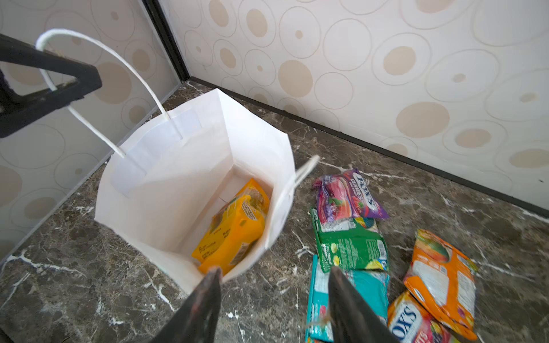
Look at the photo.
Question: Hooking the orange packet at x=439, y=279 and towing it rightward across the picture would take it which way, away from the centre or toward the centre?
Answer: Away from the centre

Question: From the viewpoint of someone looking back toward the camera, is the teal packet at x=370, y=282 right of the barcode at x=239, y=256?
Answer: No

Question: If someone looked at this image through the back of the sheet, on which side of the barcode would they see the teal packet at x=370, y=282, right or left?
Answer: Left

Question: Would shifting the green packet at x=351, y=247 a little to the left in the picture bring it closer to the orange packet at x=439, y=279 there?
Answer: No

